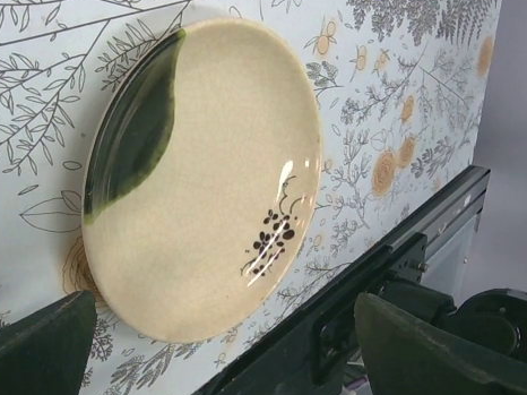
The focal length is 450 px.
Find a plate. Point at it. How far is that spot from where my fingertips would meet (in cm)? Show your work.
Where the fingertips would meet: pixel (224, 303), depth ≈ 14.9 cm
Plate: pixel (200, 183), depth ≈ 21.6 cm
Ahead = object depth − fingertip depth = 21.6 − 14.9 = 6.7 cm
Right of the fingertips ≈ -1.2 cm
Down from the fingertips ≈ -5.0 cm
Total distance = √(ahead² + right² + down²) = √(6.7² + (-1.2)² + (-5.0)²) = 8.4 cm
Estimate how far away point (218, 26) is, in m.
0.175
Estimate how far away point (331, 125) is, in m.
0.289
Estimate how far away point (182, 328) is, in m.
0.218
